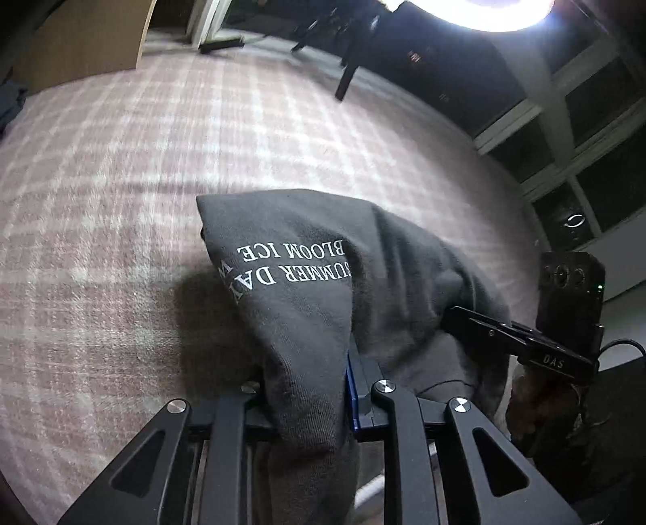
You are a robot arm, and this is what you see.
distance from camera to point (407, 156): 0.724m.
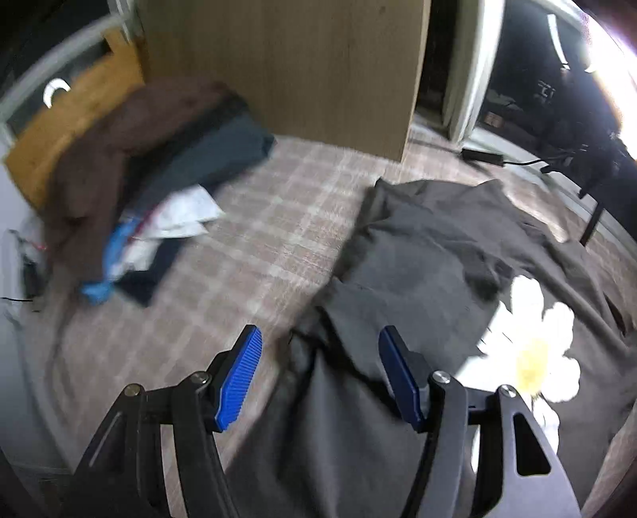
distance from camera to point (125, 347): 0.191m.
